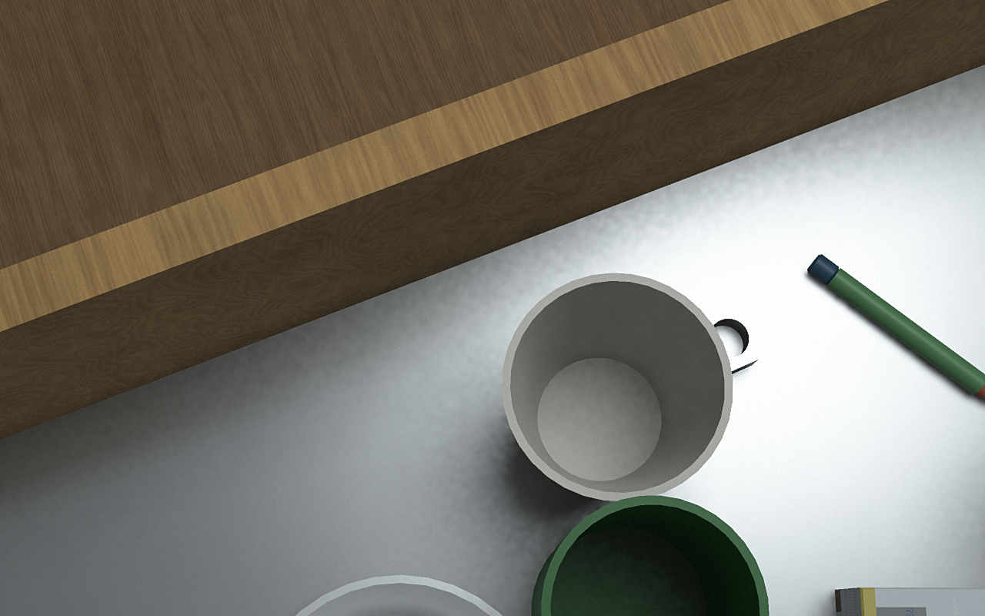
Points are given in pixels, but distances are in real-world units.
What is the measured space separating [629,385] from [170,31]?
1139mm

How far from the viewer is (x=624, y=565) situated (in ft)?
1.700

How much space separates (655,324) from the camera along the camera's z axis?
0.490 m

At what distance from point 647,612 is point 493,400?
10.6 cm

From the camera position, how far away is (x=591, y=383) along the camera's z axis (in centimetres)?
53.6

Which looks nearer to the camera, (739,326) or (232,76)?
(739,326)

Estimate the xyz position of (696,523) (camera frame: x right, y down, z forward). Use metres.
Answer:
(0.069, 0.073, 0.435)

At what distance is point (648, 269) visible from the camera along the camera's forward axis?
55.1 cm

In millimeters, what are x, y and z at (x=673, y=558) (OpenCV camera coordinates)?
(73, 101, 519)

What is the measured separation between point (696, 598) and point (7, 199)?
117.7cm

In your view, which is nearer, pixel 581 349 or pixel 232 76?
pixel 581 349

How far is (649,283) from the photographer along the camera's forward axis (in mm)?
464

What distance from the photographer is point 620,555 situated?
0.519 meters

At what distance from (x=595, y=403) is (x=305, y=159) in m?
0.172

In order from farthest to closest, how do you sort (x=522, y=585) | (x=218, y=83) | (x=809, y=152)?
(x=218, y=83) → (x=809, y=152) → (x=522, y=585)

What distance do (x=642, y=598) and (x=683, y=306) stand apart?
12.8 cm

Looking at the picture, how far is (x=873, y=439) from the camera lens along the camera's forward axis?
0.534m

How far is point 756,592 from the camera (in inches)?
16.33

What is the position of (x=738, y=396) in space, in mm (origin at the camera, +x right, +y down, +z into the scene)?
(103, 37, 538)

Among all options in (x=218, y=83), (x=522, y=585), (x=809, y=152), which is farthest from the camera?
(x=218, y=83)

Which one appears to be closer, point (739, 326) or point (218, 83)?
point (739, 326)

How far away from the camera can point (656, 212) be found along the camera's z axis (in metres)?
0.557

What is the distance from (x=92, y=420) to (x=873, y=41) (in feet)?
1.134
